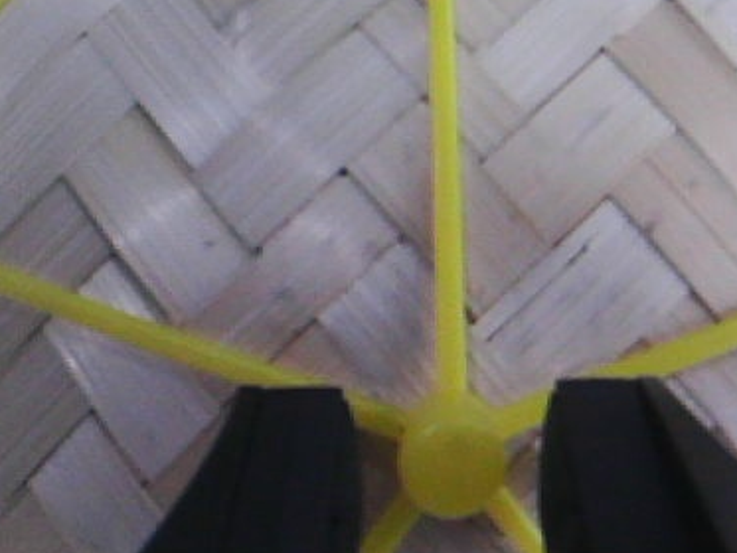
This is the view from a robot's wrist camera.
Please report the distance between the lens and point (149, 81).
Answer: I'd estimate 148 mm.
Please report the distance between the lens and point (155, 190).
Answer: I'd estimate 147 mm.
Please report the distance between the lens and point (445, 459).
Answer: I'd estimate 133 mm.
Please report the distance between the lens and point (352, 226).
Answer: I'd estimate 141 mm.
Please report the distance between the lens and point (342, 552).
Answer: I'd estimate 94 mm.
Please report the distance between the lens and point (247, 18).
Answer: I'd estimate 146 mm.
